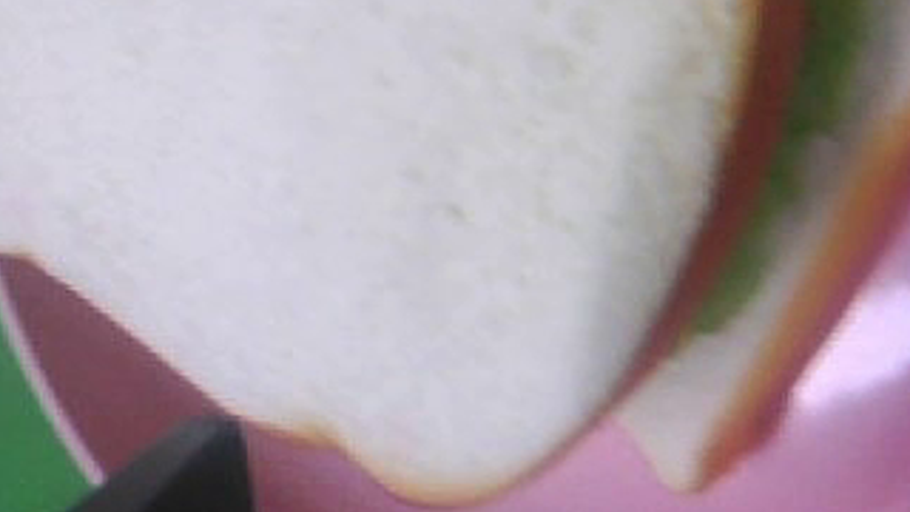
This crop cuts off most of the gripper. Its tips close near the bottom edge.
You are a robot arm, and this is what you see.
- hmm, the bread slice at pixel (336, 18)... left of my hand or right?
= left
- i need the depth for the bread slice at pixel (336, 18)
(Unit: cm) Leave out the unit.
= 17.7
